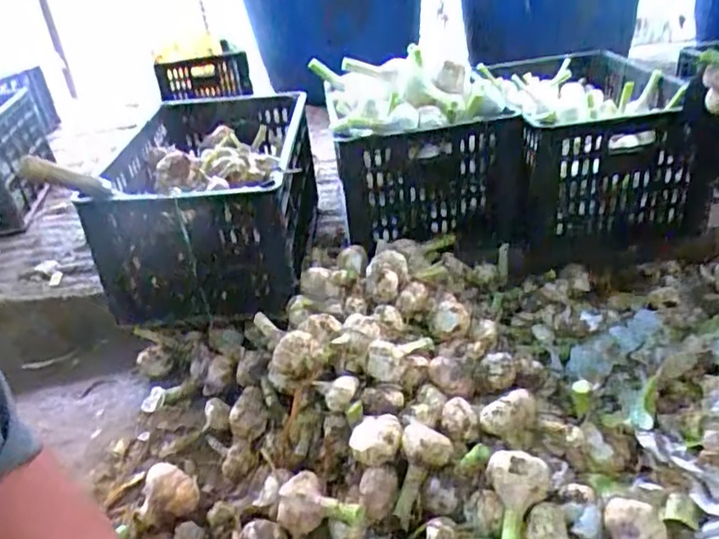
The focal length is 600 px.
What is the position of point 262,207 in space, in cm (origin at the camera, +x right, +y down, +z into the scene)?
(-14.1, -8.9, 87.4)

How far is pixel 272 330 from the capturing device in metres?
0.81

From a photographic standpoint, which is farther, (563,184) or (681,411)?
(563,184)

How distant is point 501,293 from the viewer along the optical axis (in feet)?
3.35

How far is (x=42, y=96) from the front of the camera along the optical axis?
7.289ft

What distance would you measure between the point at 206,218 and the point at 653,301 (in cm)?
73.8

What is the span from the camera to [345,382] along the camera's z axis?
0.74m

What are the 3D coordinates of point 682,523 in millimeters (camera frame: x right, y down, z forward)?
(330, 259, 617)

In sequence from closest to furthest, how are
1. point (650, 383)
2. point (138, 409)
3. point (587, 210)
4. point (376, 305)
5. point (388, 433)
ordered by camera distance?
point (388, 433), point (650, 383), point (376, 305), point (138, 409), point (587, 210)

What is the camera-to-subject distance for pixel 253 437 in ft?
2.63

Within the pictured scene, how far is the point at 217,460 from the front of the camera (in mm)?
810

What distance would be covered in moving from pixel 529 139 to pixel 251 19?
4.647 feet

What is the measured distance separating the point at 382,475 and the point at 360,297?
0.841 feet

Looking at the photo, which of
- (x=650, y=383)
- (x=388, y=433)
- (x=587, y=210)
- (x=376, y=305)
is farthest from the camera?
(x=587, y=210)

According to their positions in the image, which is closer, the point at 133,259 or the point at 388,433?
the point at 388,433

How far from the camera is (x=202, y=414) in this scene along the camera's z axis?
0.90 metres

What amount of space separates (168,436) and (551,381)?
0.54m

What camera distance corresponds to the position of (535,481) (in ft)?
2.01

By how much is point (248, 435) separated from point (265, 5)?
4.996 ft

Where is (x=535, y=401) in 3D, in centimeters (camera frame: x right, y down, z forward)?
(22.2, 16.7, 76.5)

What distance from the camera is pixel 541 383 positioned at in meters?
0.80

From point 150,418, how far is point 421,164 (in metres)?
0.59
